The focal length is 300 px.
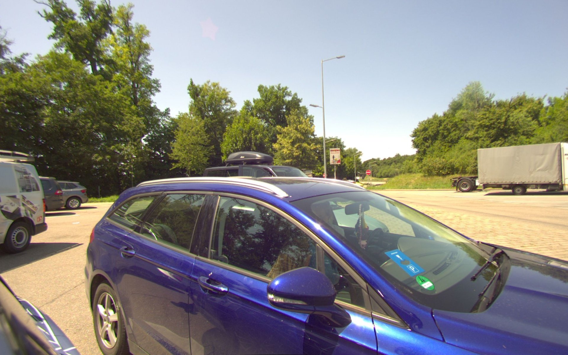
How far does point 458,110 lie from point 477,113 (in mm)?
11538

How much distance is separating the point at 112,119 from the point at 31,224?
2647 cm

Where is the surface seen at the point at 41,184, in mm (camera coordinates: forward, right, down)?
(7085, -5717, 180)

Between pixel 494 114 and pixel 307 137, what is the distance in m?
27.7

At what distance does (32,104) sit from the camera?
83.2 feet

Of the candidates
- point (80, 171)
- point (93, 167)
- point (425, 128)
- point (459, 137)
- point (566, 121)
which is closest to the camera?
point (80, 171)

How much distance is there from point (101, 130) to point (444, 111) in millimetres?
49562

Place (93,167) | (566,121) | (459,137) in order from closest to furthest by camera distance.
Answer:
(93,167), (566,121), (459,137)

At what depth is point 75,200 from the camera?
15953 mm

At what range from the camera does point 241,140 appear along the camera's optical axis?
33.9 meters

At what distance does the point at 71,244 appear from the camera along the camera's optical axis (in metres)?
7.09

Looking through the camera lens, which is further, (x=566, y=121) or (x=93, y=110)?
(x=566, y=121)

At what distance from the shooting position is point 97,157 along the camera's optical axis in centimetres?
2449

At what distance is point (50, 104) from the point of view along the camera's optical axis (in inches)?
991

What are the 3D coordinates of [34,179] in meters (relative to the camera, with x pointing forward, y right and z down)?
(6.82, -5.66, 0.07)

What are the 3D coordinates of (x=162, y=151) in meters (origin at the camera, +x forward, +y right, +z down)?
(38.62, -15.36, -3.15)

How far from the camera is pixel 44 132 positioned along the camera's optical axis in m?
22.8

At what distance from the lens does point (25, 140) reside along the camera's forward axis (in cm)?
2268

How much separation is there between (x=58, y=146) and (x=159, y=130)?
1566cm

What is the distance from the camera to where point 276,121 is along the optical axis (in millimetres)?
71069

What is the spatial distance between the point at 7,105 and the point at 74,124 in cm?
444

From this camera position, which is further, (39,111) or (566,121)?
(566,121)

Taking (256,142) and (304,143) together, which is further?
(256,142)
